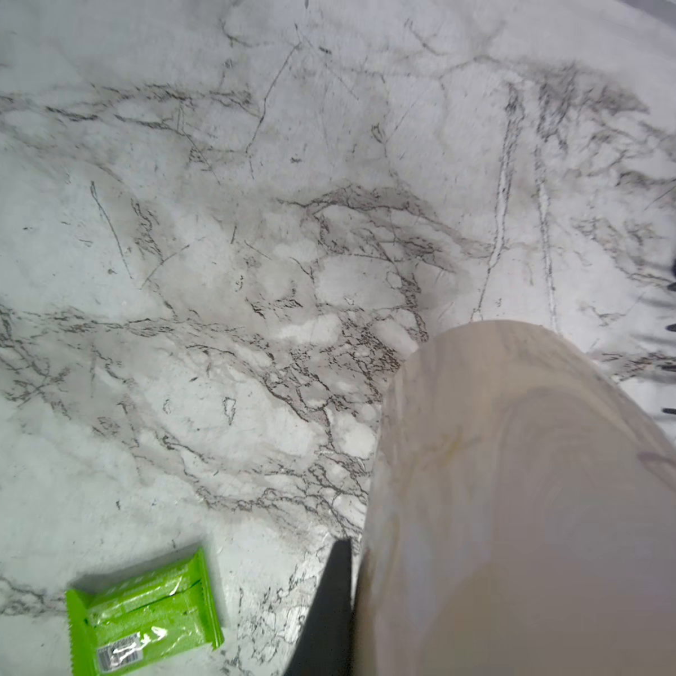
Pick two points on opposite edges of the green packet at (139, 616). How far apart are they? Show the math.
Real size ≈ 8.3 cm
Endpoints: (70, 635), (213, 597)
Size in pixels = sqrt((213 - 70)^2 + (635 - 597)^2) = 148 px
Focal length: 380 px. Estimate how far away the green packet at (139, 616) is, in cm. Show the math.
Depth = focal length * real size / size in pixels = 380 * 8.3 / 148 = 21.3 cm
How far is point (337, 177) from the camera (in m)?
0.252
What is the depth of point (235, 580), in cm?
23.5
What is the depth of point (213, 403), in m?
0.238
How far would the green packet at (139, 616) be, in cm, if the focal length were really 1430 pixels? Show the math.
Depth = focal length * real size / size in pixels = 1430 * 8.3 / 148 = 80.2 cm
